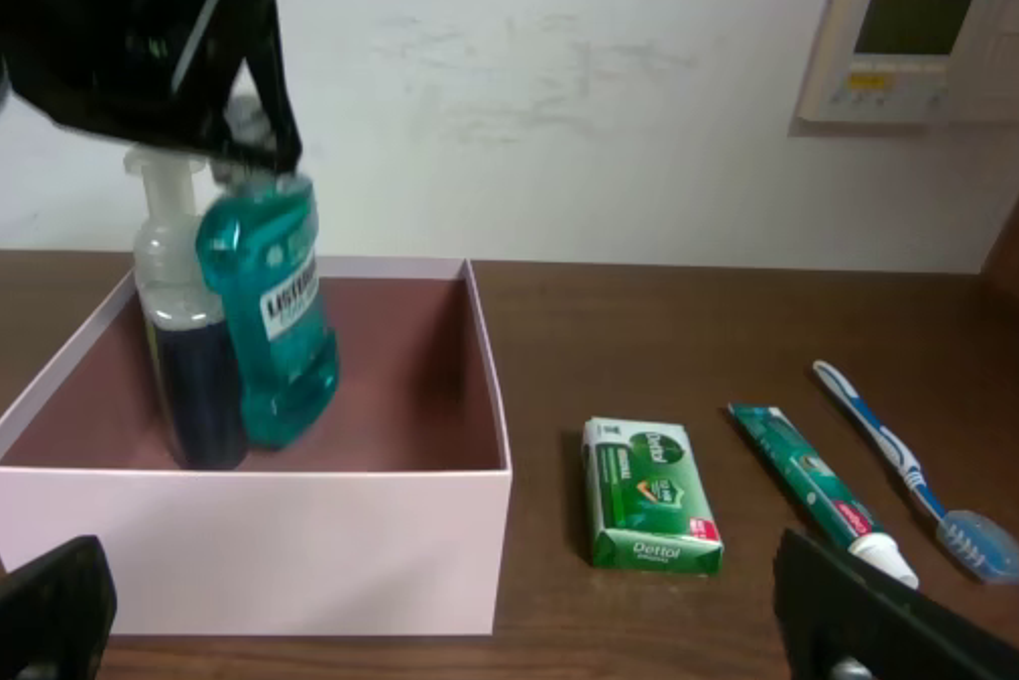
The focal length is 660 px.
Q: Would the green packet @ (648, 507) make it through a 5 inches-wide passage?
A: yes
